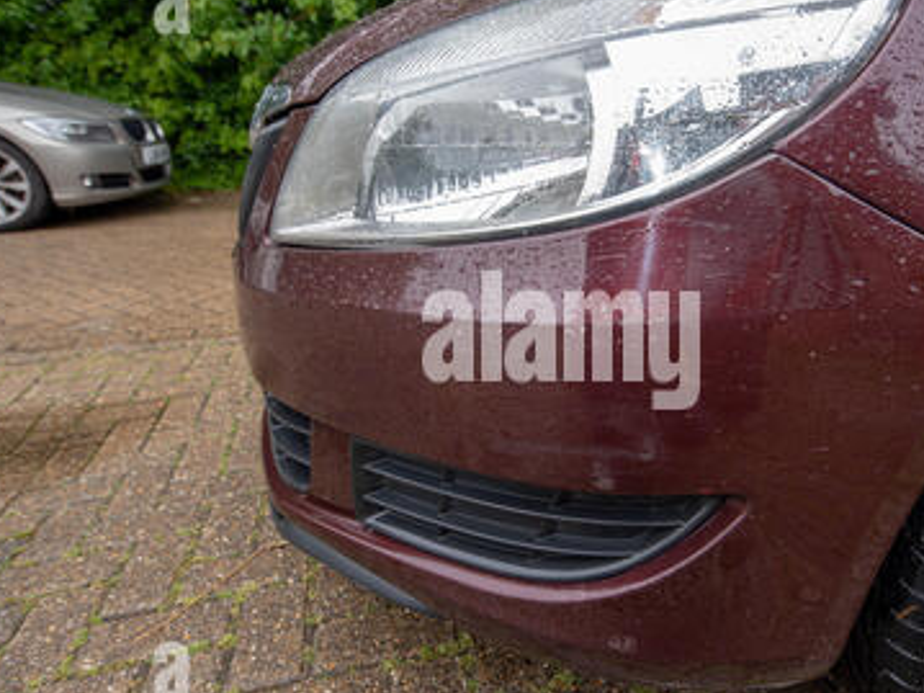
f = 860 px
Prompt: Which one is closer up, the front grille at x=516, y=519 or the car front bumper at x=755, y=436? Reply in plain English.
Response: The car front bumper sits closer.

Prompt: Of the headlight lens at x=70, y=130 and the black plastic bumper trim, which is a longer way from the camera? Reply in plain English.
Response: Probably the headlight lens.

